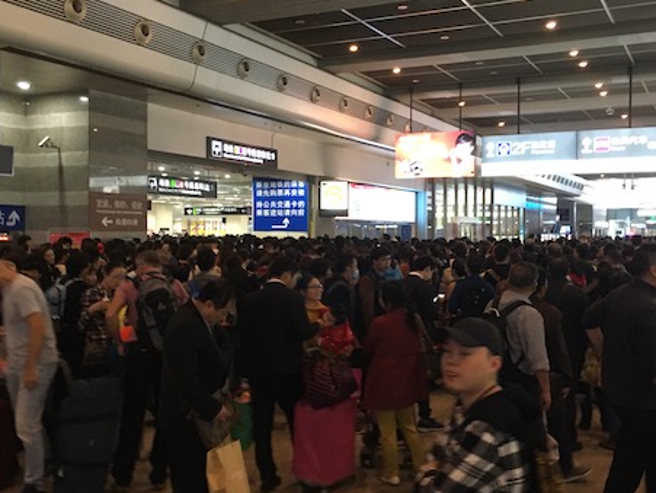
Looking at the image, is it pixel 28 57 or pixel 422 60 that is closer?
pixel 28 57

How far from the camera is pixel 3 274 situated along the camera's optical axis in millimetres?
4533

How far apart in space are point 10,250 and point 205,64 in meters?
6.24

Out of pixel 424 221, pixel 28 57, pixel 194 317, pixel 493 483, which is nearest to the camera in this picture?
pixel 493 483

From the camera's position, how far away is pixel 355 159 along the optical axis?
67.4 feet

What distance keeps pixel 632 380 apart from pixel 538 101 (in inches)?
637

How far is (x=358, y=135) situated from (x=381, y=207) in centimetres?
655

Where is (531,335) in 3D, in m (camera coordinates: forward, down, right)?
(4.33, 0.56, 1.28)

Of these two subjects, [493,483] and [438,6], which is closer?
[493,483]

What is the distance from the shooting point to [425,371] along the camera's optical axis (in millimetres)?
5215

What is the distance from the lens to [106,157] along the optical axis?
11.8m

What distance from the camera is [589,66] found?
15.0m

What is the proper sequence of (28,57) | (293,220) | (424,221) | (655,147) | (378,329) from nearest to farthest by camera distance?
1. (378,329)
2. (28,57)
3. (655,147)
4. (293,220)
5. (424,221)

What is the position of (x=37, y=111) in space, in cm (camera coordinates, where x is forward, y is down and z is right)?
(1206, -231, -495)

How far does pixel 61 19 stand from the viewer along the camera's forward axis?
9.02m

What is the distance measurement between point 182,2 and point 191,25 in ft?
1.21

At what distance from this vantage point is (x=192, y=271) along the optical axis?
26.5ft

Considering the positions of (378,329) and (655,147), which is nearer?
(378,329)

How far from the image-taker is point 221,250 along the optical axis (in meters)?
9.28

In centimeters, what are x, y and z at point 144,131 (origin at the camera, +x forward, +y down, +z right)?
(1252, -205, -326)

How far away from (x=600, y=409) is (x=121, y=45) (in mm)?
7843

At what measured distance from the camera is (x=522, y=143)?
15.2 metres

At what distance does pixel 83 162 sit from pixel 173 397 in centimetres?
863
